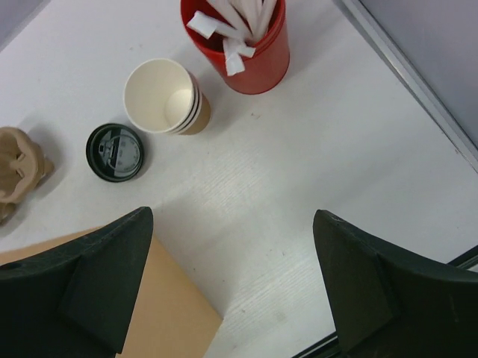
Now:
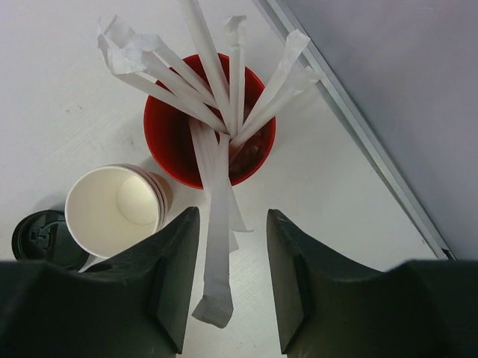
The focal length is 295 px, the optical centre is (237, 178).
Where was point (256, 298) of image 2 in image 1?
[285, 207]
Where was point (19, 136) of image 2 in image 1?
[94, 72]
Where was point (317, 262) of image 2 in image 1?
on the gripper
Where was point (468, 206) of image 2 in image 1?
out of view
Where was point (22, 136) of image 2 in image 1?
[97, 71]
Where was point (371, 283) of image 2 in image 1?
on the gripper
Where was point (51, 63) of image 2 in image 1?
[120, 13]
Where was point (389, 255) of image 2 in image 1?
[419, 166]
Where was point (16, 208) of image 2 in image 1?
[90, 129]
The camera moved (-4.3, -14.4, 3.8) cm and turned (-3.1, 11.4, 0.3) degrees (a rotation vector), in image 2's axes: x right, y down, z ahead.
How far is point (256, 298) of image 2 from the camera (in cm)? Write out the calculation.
Match in image 1: (285, 207)
Lens distortion: small
Corrected for the turn = (285, 207) rotated by (3.1, -11.4, -0.3) degrees = (226, 191)
Parallax in y = 191 - 298 = -107 px
Pixels from centre = 191 - 178 = 13 px
Depth = (focal length * move down - pixels from centre * move ahead) / parallax = (295 * (-14.4) - 13 * 3.8) / (-107) = (-4248 - 49.4) / (-107) = -4297.4 / (-107) = 40.2 cm
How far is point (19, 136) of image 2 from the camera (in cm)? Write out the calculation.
Match in image 1: (94, 72)
Lens distortion: small
Corrected for the turn = (94, 72) rotated by (3.1, -11.4, -0.3) degrees = (7, 39)
Parallax in y = 39 - 136 = -97 px
Pixels from centre = 39 - 178 = -139 px
Depth = (focal length * move down - pixels from centre * move ahead) / parallax = (295 * (-14.4) - (-139) * 3.8) / (-97) = (-4248 - (-528.2)) / (-97) = -3719.8 / (-97) = 38.3 cm
